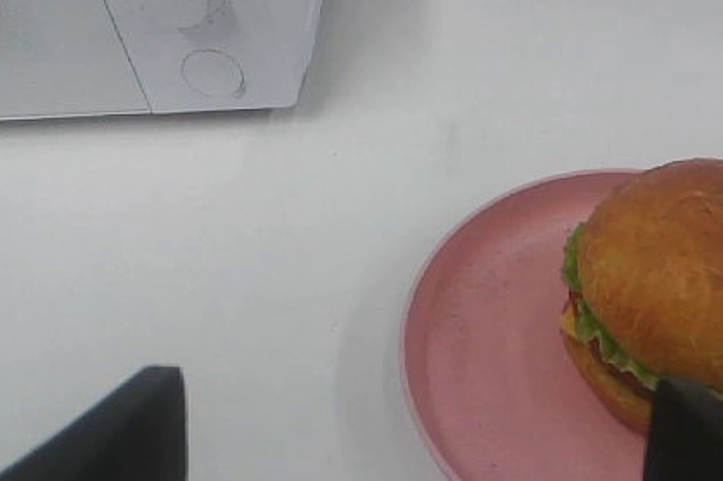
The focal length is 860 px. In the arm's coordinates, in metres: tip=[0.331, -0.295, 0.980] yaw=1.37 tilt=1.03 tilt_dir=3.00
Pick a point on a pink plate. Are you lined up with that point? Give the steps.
Pink plate: at (495, 393)
Spot straight below the gripper: below the picture
Error right in the picture ≈ 0.015 m
Error up in the picture ≈ 0.129 m
Picture right, in the arm's axes = (cos(yaw), sin(yaw)) = (cos(1.37), sin(1.37)) = (0.199, 0.980)
Picture up, in the arm's axes = (-sin(yaw), cos(yaw)) = (-0.980, 0.199)
Move = error right × picture right + error up × picture up = 0.015 × (0.199, 0.980) + 0.129 × (-0.980, 0.199) = (-0.123, 0.040) m
Goal = tip + move = (0.331, -0.295) + (-0.123, 0.040) = (0.208, -0.255) m
Distance to move = √((-0.123)² + 0.040²) = 0.129 m
Lined up (within 0.02 m)? 0.129 ≥ 0.02, so no
